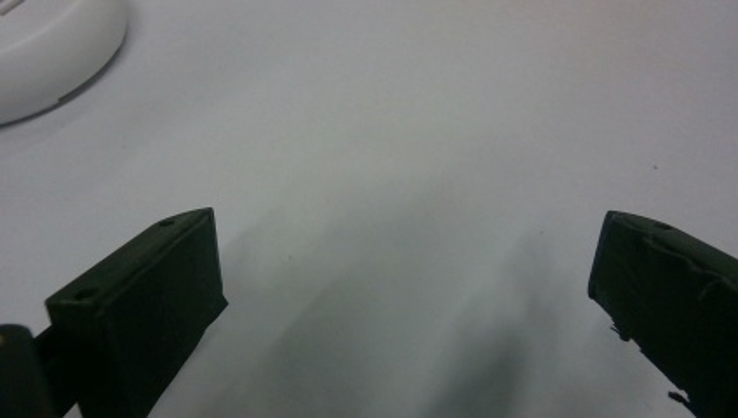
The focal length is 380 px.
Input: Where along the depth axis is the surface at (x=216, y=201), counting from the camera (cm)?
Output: about 14.6 cm
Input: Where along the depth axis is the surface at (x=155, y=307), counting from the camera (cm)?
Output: about 6.7 cm
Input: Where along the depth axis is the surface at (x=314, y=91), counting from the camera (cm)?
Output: about 17.7 cm
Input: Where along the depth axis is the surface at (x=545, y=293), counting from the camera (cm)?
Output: about 12.7 cm
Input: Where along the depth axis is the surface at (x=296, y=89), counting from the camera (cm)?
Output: about 17.8 cm
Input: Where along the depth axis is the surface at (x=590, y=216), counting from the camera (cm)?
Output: about 14.2 cm
